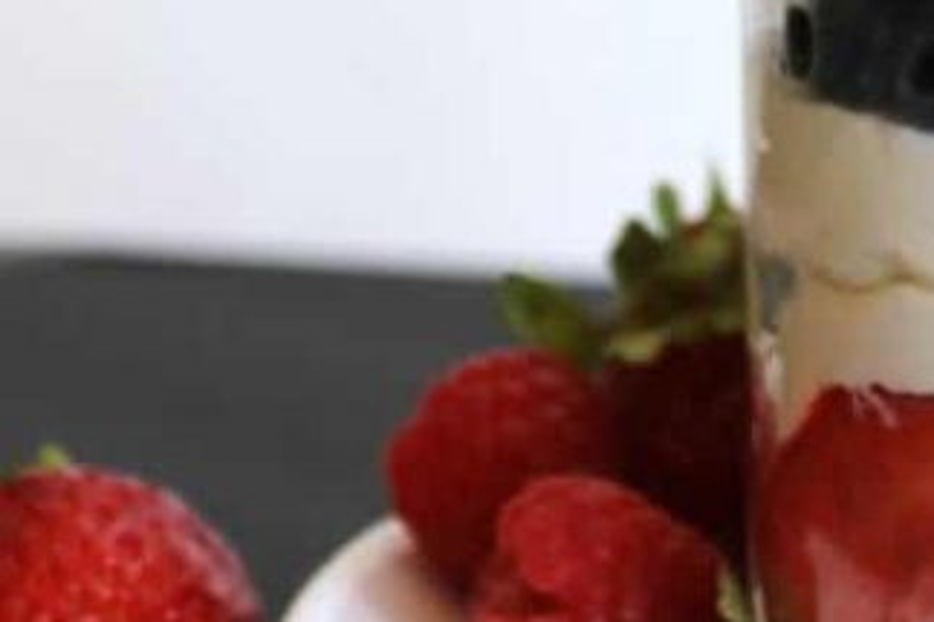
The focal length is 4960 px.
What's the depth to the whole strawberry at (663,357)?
Around 17.3 in.
